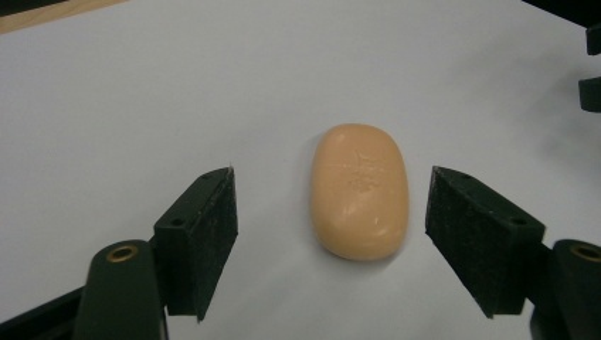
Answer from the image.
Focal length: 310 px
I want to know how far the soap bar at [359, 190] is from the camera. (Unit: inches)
6.8 in.
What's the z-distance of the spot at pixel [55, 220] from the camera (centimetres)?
17.8 cm.
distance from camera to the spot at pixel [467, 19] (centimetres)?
33.2 cm.
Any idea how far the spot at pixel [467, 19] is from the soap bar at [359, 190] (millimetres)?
280 mm.
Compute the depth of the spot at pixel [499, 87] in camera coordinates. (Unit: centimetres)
26.8 cm.
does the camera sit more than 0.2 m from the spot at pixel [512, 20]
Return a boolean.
True
